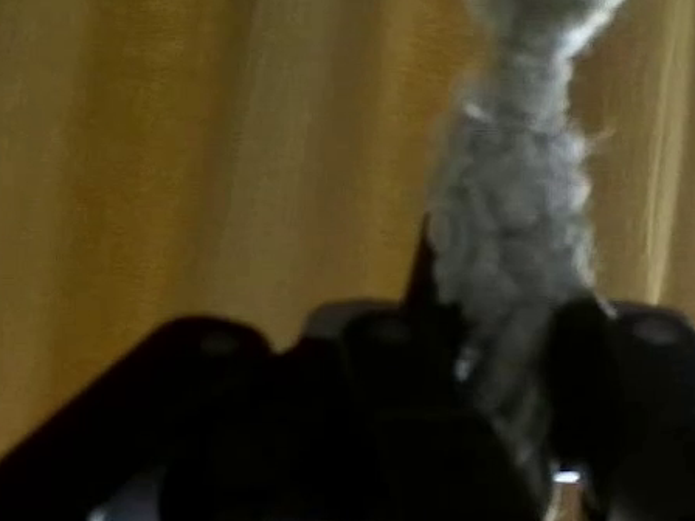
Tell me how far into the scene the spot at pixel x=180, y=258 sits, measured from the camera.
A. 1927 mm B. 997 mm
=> B. 997 mm
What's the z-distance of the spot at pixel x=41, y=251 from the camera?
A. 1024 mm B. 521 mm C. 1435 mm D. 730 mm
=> A. 1024 mm
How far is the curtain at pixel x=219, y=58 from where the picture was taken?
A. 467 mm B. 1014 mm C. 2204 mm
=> B. 1014 mm
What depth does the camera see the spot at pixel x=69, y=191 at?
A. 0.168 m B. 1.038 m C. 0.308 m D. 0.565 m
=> B. 1.038 m
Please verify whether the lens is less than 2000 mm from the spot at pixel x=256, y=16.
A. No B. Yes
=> B. Yes
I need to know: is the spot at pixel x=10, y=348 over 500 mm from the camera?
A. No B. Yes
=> B. Yes
